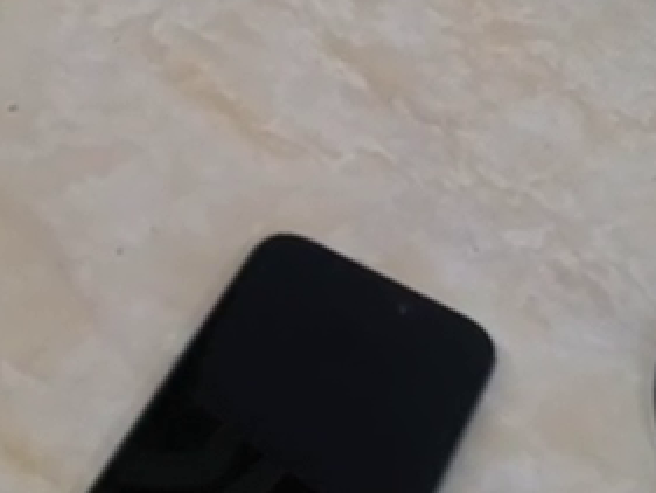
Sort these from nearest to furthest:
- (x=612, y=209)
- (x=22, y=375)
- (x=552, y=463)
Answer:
(x=22, y=375), (x=552, y=463), (x=612, y=209)

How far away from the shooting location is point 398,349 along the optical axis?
1.002ft

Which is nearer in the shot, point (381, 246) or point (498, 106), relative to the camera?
point (381, 246)

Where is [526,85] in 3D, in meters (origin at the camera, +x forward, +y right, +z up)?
(0.399, 0.067, 0.054)

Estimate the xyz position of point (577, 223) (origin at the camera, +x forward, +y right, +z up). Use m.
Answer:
(0.363, 0.077, 0.007)

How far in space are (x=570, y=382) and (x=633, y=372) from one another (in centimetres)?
2.1

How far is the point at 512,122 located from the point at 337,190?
7.3 cm

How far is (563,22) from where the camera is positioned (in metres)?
0.427

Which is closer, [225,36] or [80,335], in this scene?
[80,335]

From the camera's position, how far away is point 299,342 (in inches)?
11.83

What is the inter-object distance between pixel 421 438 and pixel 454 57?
0.156m

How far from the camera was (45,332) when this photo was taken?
0.293 metres

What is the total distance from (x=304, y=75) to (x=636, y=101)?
11.9 centimetres

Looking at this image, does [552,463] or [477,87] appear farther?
[477,87]

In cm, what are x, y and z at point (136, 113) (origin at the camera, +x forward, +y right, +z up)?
(34.7, -5.6, 3.9)

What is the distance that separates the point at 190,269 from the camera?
12.45 inches

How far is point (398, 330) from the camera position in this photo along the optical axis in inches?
12.16

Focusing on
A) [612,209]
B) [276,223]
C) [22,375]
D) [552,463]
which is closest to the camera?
[22,375]

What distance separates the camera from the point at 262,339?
0.980ft

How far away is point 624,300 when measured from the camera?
34.8 centimetres

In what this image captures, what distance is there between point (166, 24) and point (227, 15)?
2.1 centimetres

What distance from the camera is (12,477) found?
0.266 meters

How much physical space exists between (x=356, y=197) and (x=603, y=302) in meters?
0.079
